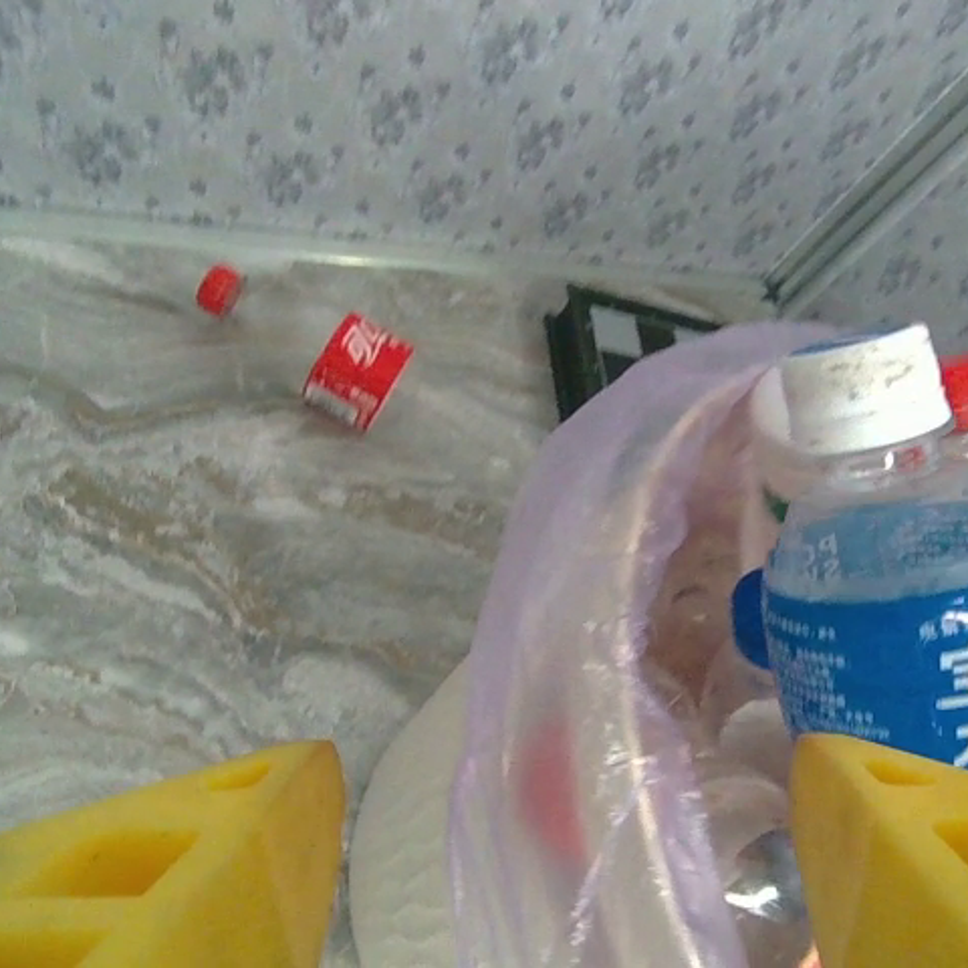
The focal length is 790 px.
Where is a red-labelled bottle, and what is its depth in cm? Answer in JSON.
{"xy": [331, 364], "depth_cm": 47.0}
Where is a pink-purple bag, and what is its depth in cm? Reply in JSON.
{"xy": [563, 608], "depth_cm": 16.7}
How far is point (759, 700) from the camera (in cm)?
24.5
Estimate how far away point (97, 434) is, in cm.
44.0
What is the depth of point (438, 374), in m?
0.573
